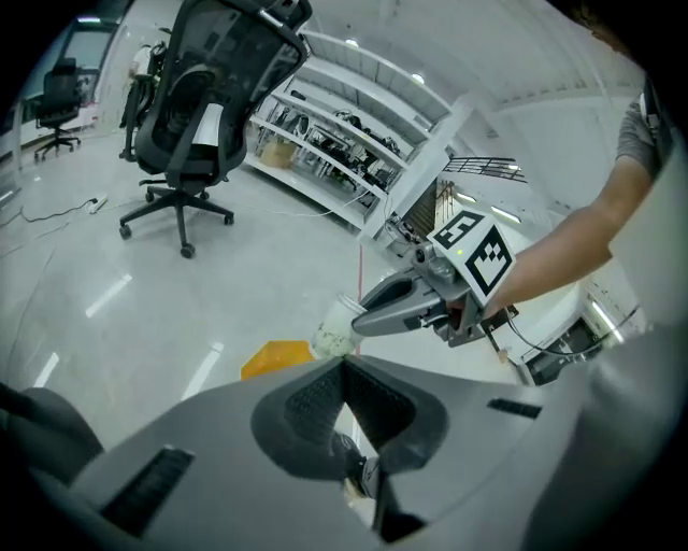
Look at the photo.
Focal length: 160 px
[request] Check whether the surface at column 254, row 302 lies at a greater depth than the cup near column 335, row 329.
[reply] Yes
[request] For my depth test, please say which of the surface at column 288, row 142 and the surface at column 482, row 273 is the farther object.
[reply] surface at column 288, row 142
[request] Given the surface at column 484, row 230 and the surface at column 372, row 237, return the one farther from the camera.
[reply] surface at column 372, row 237
